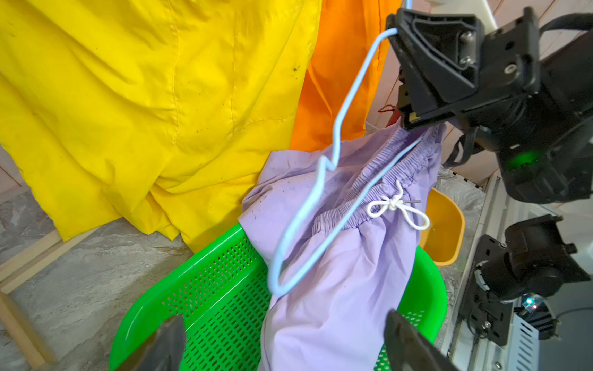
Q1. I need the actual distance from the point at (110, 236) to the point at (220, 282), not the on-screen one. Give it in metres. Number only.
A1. 0.218

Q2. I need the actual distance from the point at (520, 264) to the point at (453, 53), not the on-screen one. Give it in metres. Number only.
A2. 0.340

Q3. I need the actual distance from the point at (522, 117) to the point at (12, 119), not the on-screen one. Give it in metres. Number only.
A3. 0.577

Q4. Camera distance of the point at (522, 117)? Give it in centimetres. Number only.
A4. 22.9

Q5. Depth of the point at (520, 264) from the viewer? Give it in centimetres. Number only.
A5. 35.9

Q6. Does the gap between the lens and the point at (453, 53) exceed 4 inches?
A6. yes

